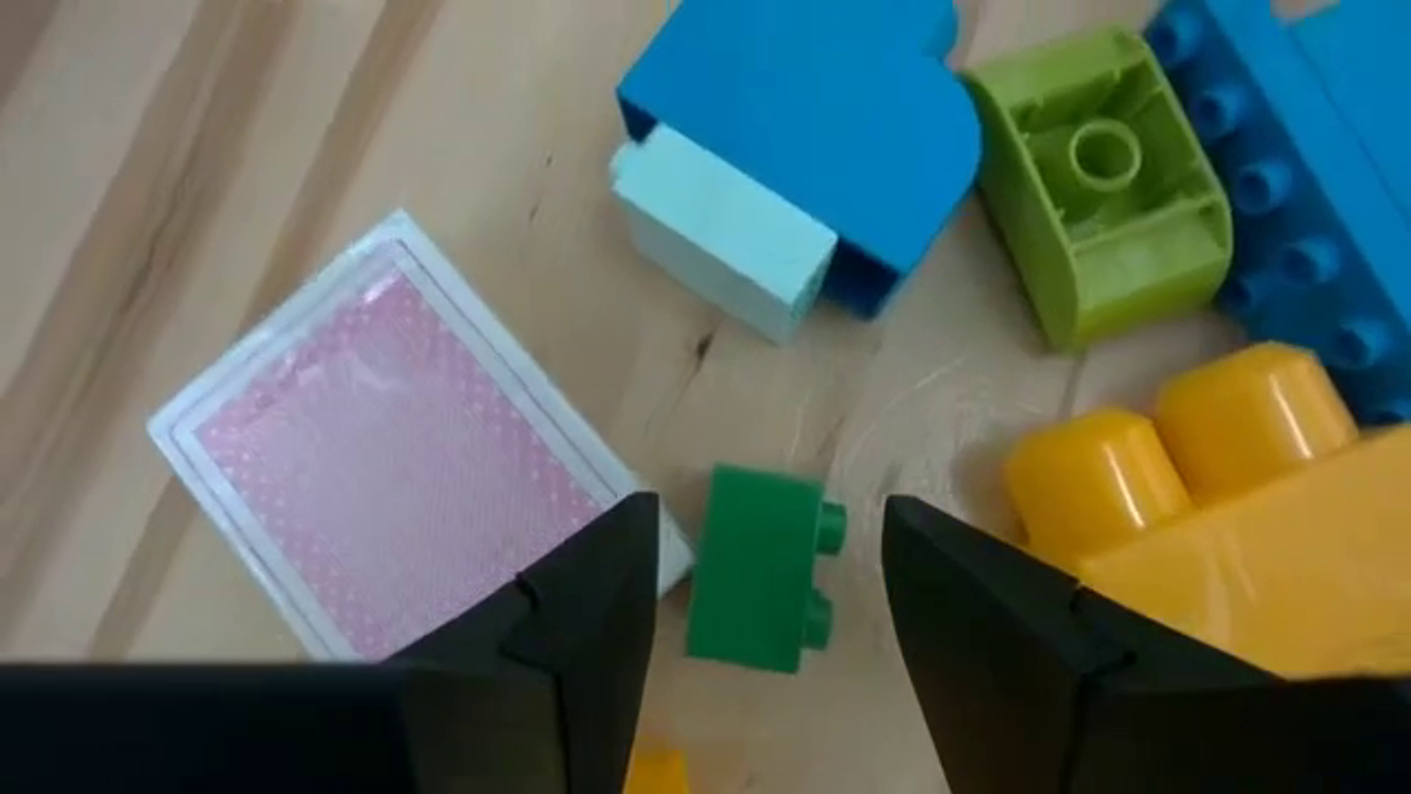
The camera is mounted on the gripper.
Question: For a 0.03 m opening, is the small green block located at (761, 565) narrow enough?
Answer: yes

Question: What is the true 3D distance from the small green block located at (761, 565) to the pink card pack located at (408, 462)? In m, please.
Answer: Somewhere around 0.068 m.

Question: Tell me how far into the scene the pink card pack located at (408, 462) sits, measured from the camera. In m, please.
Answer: It's about 0.133 m away.

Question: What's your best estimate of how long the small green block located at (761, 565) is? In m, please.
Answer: Probably 0.032 m.

